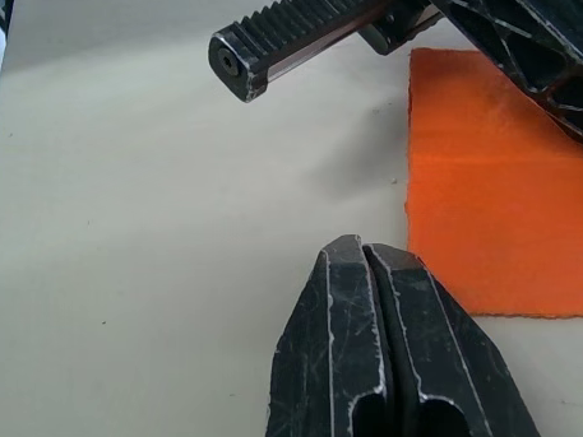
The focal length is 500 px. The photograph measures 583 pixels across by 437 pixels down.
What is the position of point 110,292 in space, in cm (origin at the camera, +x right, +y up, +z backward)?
(-4.0, -1.7, -11.6)

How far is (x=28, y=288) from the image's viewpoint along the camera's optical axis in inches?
4.69

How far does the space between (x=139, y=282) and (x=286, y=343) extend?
0.06 m

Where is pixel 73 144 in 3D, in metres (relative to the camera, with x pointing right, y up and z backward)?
(-0.062, 0.021, -0.147)

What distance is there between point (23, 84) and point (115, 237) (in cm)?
8.0

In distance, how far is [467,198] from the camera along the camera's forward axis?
0.10 metres

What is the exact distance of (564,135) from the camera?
10.7 cm

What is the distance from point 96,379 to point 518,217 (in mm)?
92

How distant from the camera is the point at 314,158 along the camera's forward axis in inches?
4.96

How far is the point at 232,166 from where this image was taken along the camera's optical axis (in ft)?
0.42

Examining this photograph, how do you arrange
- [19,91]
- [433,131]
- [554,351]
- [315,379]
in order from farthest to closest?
1. [19,91]
2. [433,131]
3. [554,351]
4. [315,379]

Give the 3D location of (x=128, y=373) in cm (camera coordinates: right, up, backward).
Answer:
(-3.3, -3.1, -10.5)

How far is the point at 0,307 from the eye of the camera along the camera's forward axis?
11.8 cm

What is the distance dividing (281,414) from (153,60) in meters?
0.14

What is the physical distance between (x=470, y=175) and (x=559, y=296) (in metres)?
0.03

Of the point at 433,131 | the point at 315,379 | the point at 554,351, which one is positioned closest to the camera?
the point at 315,379

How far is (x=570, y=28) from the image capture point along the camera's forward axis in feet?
0.29

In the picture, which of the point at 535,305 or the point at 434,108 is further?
the point at 434,108

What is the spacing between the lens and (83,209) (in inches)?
5.17

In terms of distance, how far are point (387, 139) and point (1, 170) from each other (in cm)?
10.7

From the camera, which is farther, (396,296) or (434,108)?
(434,108)

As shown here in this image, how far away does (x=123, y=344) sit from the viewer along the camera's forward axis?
109 mm
